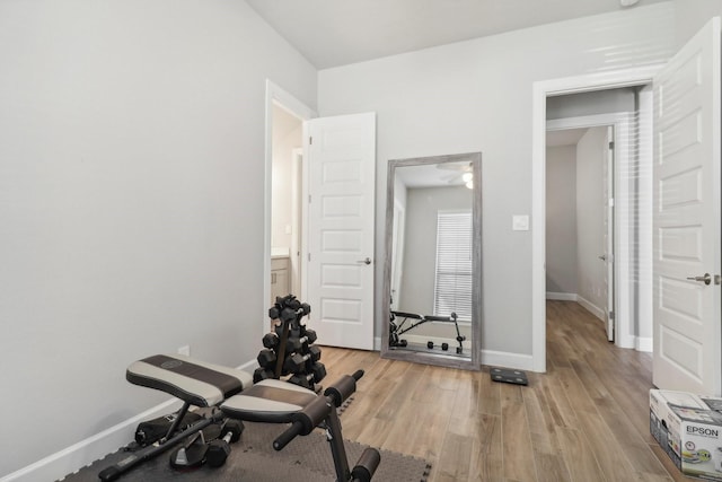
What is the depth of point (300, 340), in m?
2.312
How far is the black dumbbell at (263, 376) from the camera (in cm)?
233.0
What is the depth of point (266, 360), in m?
2.305
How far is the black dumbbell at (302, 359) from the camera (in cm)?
226.6
